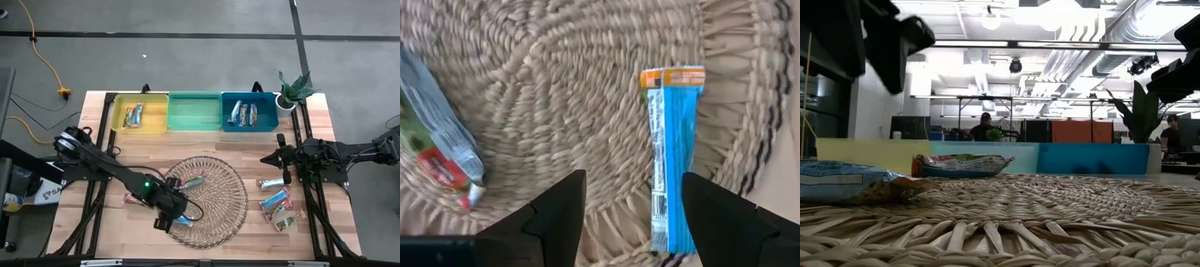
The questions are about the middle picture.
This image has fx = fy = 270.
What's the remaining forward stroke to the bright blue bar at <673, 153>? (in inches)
Estimated 2.4 in.
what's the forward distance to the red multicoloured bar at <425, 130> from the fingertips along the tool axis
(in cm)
5.7 cm more.
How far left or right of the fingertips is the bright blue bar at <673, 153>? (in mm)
About 27 mm right.
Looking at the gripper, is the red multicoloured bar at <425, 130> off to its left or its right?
I'm going with left.
